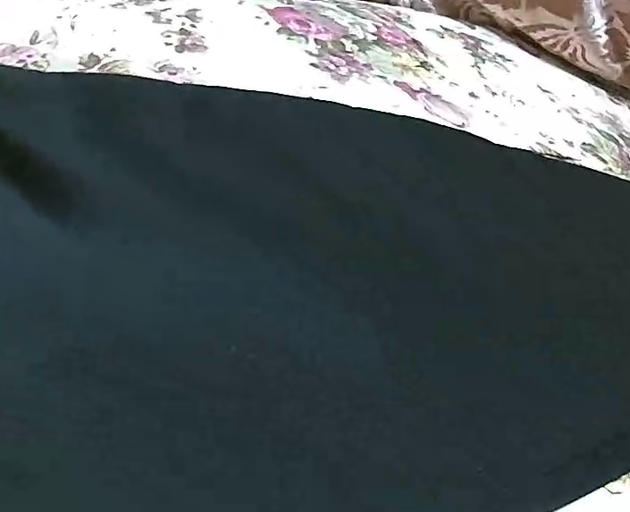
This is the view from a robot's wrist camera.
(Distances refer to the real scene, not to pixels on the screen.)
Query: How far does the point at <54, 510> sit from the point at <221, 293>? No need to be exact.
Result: I get 0.08 metres.
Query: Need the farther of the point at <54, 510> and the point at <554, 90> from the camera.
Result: The point at <554, 90> is farther.
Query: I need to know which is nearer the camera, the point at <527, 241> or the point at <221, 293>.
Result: The point at <221, 293> is closer.
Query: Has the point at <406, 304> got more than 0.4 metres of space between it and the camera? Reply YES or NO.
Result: NO
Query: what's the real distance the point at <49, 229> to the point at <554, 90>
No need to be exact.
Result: About 0.53 metres apart.
